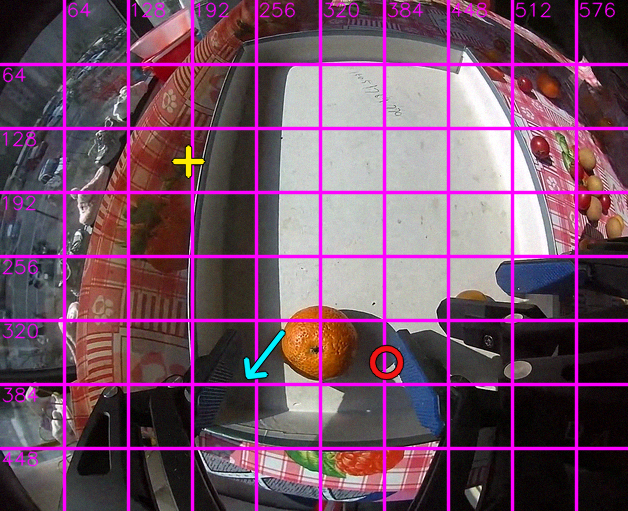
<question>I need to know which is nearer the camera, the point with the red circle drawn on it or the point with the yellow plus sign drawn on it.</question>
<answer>the point with the red circle drawn on it</answer>
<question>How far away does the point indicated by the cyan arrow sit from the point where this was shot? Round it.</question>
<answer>approximately 13 cm</answer>
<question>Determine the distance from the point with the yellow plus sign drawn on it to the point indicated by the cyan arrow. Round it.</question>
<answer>approximately 15 cm</answer>
